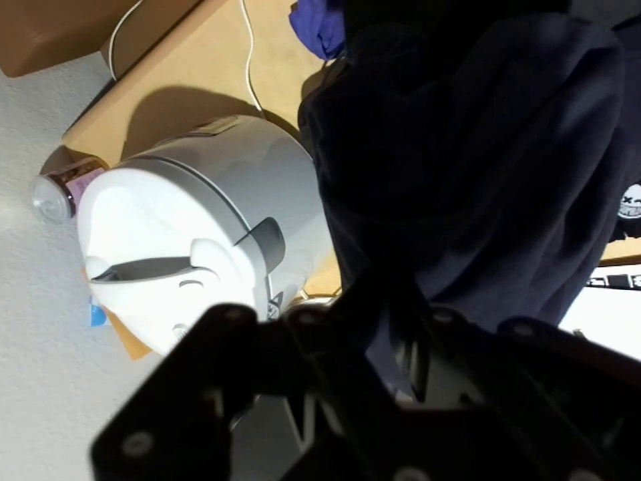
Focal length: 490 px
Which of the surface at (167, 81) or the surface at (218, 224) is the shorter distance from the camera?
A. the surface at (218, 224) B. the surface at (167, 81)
A

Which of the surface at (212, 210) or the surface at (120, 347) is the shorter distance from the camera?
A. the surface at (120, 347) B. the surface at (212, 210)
B

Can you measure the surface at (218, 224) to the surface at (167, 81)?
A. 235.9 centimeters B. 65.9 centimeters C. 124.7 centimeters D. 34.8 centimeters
D

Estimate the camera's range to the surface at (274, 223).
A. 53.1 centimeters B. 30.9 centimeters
A

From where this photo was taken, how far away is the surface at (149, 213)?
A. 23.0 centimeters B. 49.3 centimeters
B

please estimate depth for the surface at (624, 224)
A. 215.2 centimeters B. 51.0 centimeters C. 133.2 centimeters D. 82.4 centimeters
B

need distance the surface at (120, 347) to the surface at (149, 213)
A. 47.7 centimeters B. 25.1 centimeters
A

